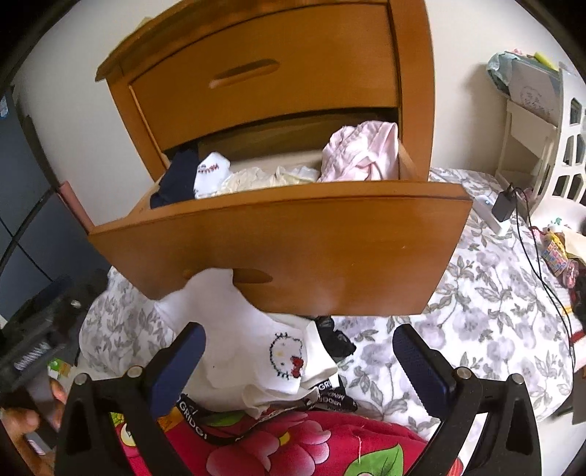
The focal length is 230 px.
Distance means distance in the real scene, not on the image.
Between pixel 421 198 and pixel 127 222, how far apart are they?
0.24 meters

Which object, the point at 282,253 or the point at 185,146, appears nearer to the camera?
the point at 282,253

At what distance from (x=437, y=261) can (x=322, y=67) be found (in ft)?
0.82

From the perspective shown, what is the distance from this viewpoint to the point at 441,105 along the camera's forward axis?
17.07 inches

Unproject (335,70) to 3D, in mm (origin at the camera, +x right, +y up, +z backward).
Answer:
(46, 225, -197)

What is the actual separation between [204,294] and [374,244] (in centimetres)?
13.9

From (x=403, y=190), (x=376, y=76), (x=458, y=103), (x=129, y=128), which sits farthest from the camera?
(x=458, y=103)

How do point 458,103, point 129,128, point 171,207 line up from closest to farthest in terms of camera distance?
point 171,207 < point 129,128 < point 458,103

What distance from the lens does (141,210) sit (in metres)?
0.27

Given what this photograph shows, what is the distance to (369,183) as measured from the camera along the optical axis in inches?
4.65

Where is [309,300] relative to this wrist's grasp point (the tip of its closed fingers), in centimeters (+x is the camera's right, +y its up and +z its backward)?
(1.1, -0.4, -8.0)

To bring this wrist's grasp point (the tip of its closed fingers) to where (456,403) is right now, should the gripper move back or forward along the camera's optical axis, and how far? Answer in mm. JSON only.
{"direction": "back", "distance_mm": 81}

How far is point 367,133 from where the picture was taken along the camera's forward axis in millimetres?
226

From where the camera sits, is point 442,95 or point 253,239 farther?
point 442,95

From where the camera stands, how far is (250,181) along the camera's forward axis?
0.31 metres

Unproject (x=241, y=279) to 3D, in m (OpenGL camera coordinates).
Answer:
(-0.050, -0.019, -0.197)

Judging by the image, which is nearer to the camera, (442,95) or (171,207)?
(171,207)

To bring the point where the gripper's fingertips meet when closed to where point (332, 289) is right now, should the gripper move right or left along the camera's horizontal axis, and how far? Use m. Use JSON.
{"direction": "right", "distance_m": 0.029}

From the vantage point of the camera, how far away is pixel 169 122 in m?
0.27

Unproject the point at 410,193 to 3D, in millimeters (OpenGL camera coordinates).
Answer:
(62, 35, -109)

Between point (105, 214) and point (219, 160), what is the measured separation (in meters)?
1.35

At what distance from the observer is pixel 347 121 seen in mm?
339

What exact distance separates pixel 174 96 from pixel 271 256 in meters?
0.30

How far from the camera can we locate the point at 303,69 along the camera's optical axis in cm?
20.2

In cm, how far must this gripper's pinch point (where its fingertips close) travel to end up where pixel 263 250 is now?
5.9

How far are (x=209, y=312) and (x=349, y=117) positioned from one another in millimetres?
372

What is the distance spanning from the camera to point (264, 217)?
137mm
